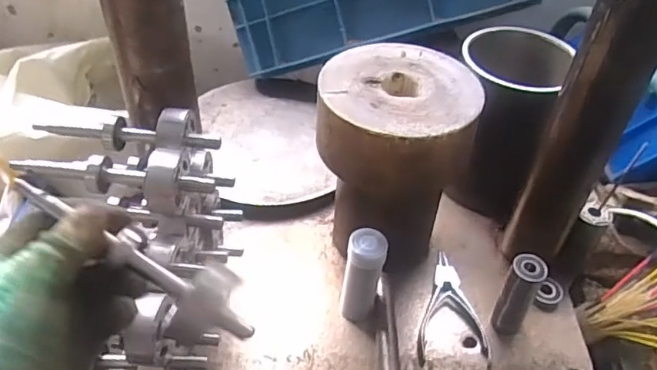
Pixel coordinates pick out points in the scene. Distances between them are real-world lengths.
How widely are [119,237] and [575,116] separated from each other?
0.40 m

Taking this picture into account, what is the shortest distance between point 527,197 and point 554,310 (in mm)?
127

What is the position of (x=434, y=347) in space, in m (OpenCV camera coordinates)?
(0.106, 0.163, 0.557)

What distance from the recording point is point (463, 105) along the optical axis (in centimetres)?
48.1

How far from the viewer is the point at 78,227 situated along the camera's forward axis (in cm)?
31.0

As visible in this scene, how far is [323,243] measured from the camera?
0.65m

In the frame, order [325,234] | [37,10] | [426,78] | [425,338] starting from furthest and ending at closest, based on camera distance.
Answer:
[37,10] > [325,234] > [425,338] > [426,78]

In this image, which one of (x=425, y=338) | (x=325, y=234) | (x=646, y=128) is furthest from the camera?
(x=646, y=128)

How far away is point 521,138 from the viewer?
0.65m

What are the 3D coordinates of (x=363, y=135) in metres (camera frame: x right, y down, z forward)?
(0.029, -0.041, 0.457)

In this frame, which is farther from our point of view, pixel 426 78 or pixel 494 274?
pixel 494 274

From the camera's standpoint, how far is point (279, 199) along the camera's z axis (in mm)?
671

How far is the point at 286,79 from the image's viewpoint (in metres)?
0.81

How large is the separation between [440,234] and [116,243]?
17.03 inches

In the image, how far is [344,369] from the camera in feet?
1.76

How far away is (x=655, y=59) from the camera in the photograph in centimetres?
45.0

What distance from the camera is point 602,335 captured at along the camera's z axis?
66.2cm

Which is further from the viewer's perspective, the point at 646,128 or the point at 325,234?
the point at 646,128

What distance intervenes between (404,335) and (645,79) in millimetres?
324

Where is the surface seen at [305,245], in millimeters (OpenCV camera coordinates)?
(-28, 71, 652)

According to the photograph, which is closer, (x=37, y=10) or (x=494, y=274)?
(x=494, y=274)

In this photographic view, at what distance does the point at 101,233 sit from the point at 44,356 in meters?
0.07
